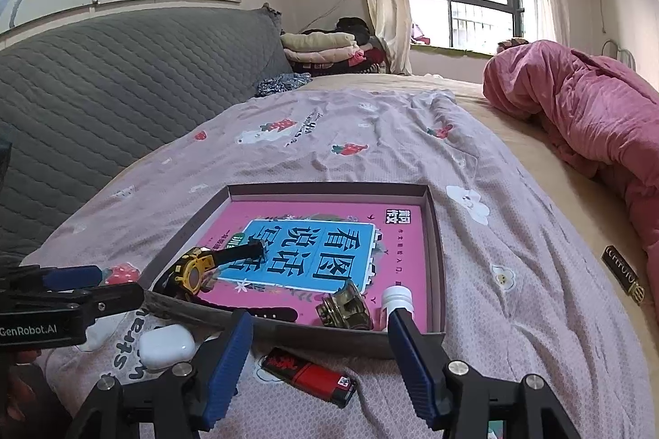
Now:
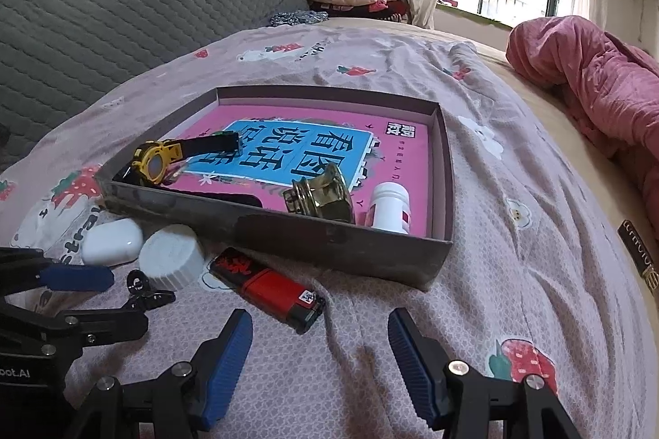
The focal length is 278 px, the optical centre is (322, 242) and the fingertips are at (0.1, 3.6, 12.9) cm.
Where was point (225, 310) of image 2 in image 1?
[281, 397]
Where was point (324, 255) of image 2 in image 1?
[351, 348]
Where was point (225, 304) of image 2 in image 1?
[280, 393]
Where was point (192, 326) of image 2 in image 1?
[258, 413]
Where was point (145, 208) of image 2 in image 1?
[190, 315]
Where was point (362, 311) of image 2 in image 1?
[385, 386]
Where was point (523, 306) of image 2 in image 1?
[509, 359]
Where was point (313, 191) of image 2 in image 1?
[339, 306]
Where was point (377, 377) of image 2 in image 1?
[401, 431]
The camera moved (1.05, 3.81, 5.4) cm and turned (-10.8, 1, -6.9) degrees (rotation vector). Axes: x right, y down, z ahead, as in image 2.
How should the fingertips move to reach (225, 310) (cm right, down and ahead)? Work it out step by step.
In image 1: (281, 397)
Lens distortion: large, but it has little effect on this depth
Without the rotation = (281, 397) rotated by (10.8, -1, 6.9) degrees = (265, 329)
Disparity in x = 265 - 225 = 40 px
Pixels from centre = 265 - 322 = -57 px
Depth = (focal length * move right - pixels from centre * move ahead) / disparity = (278 * 1.05 - (-57) * 5.4) / 40 = (291.9 - (-307.8)) / 40 = 599.7 / 40 = 15.0 cm
Right of the camera: about -5.6 cm
Down from the camera: about 3.9 cm
From the fingertips = (right, down, depth) - fingertips = (-5.6, 3.9, 15.0) - (0.1, 3.6, 12.9) = (-5.7, 0.3, 2.1) cm
Would the fingertips close on that exact spot? no
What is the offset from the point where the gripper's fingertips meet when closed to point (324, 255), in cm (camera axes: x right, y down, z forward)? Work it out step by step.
In image 1: (351, 348)
Lens distortion: too large to triangulate
Estimated depth: about 16.2 cm
Right of the camera = (x - centre x) * depth / focal length = (324 - 322) * 16.2 / 278 = 0.1 cm
Down from the camera = (y - centre y) * depth / focal length = (255 - 242) * 16.2 / 278 = 0.8 cm
From the fingertips = (right, down, depth) - fingertips = (0.1, 0.8, 16.2) - (0.1, 3.6, 12.9) = (0.0, -2.8, 3.3) cm
Would the fingertips close on that exact spot? no
